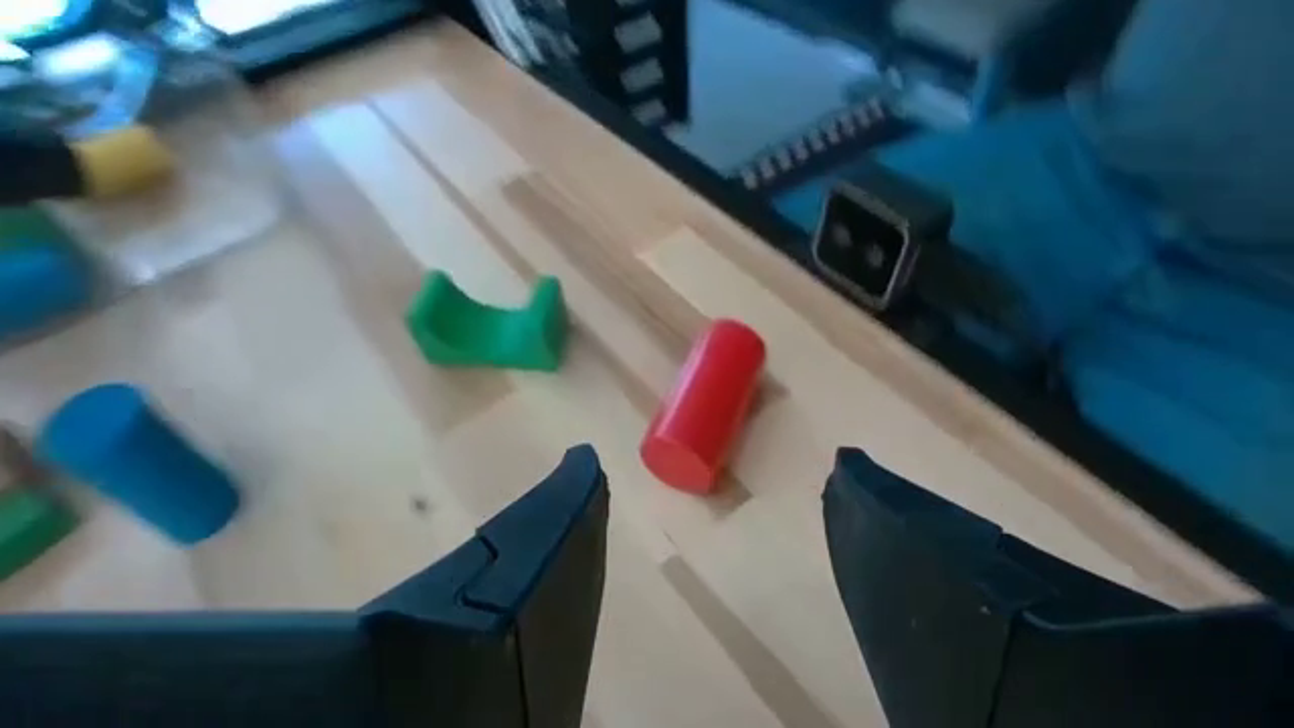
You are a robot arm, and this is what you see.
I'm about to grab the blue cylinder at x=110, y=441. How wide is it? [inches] ~1.2in.
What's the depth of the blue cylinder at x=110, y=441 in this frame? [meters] ~0.199m.
